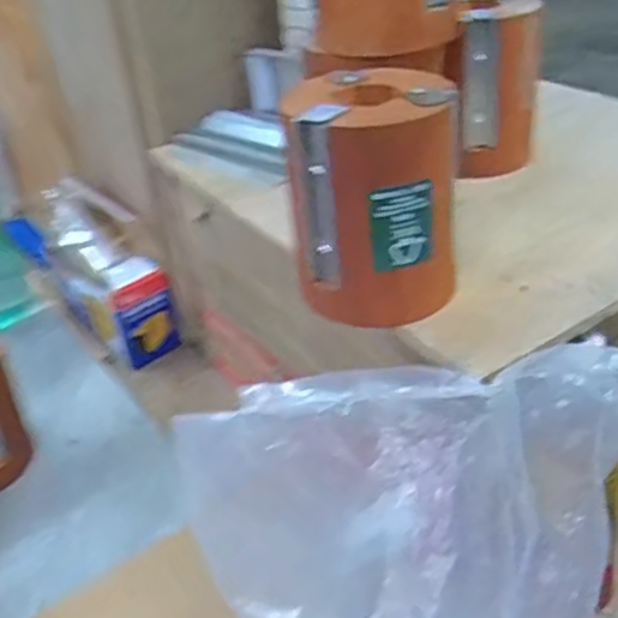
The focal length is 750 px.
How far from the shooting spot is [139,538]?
49.1 centimetres

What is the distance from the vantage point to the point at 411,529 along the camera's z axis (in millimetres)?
308

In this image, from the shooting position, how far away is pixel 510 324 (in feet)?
1.11

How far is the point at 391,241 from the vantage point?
12.85 inches

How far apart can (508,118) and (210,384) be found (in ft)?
1.12

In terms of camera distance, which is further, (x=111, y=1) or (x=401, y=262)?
(x=111, y=1)

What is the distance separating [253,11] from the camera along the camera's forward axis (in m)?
0.57

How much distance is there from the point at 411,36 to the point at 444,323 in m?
0.15

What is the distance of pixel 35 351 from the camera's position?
2.304 ft

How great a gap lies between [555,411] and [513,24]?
24.2cm

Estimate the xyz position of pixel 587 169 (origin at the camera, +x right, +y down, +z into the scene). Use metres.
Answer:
(0.171, -0.085, 0.453)

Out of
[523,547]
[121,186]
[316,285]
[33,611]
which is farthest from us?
[121,186]

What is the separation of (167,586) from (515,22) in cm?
40.0

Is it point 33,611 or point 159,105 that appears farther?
point 159,105

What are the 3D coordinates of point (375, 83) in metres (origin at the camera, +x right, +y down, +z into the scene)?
(0.030, -0.104, 0.341)

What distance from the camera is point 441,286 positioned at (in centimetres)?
34.7

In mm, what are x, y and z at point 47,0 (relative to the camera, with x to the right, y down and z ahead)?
(-215, -254, 614)

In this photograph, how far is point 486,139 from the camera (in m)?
0.46

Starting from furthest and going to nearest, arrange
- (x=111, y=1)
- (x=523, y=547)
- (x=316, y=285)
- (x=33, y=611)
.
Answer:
(x=111, y=1) → (x=33, y=611) → (x=316, y=285) → (x=523, y=547)

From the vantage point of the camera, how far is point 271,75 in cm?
56.6

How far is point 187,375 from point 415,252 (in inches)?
14.84

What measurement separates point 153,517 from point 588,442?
296 millimetres

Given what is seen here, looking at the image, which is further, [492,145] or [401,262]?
[492,145]
